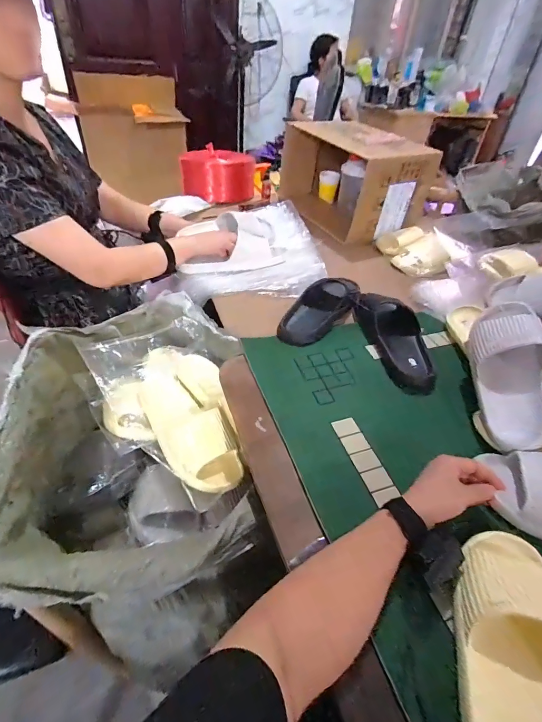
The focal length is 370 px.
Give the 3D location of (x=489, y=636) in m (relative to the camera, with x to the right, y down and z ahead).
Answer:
(0.213, 0.270, 0.357)

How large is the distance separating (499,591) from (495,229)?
3.744 ft

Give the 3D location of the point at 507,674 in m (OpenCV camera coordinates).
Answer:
(0.232, 0.307, 0.358)

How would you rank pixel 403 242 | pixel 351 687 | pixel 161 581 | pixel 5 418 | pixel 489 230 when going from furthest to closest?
pixel 489 230
pixel 403 242
pixel 5 418
pixel 161 581
pixel 351 687

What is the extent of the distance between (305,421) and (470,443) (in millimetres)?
270

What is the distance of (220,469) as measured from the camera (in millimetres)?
586

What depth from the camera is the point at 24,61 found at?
0.664 meters

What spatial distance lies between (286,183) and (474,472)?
3.607 feet

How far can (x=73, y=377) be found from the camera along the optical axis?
70.9 centimetres

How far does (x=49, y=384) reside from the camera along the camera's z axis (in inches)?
25.67

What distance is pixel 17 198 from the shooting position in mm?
665

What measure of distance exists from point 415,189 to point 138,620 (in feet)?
3.875

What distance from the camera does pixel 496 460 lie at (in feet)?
1.719

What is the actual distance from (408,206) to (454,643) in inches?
41.07

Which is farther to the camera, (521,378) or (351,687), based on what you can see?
(521,378)

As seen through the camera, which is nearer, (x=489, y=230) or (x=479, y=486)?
(x=479, y=486)

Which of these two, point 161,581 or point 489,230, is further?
point 489,230

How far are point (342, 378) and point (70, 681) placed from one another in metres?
0.902

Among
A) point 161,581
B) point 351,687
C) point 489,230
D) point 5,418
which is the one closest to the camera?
point 351,687

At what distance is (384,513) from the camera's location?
0.418 m

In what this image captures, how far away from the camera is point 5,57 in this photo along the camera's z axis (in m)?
0.643

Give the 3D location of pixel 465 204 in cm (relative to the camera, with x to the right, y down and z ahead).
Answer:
(68.3, -55.0, 128.3)

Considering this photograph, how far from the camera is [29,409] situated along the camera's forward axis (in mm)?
590
